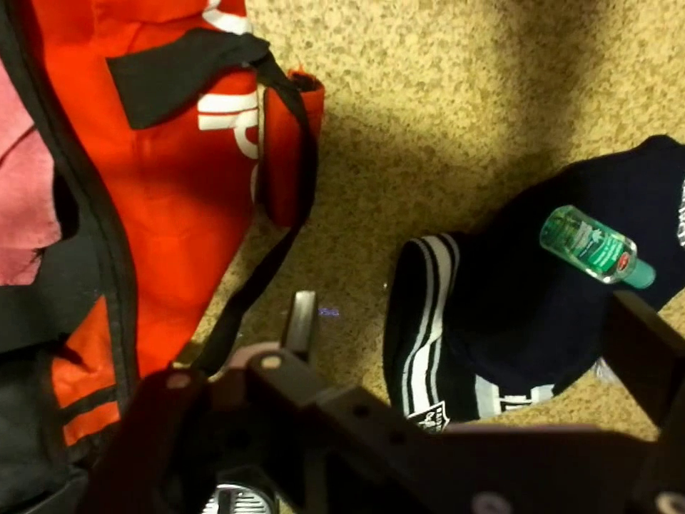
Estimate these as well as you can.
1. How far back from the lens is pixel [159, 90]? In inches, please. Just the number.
10.4
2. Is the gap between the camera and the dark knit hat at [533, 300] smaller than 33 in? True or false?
true
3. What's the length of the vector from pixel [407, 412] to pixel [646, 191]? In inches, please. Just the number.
10.9
